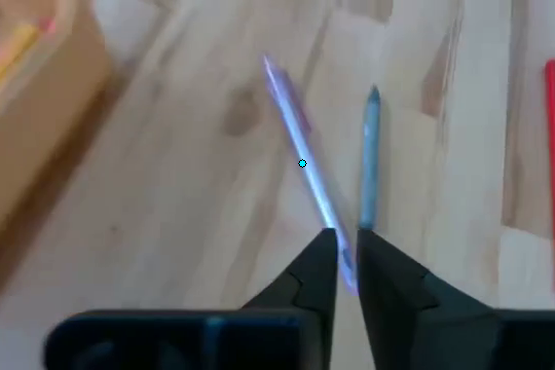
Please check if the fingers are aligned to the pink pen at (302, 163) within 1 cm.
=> no
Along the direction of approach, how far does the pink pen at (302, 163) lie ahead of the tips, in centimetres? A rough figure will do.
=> 7 cm in the pointing direction.
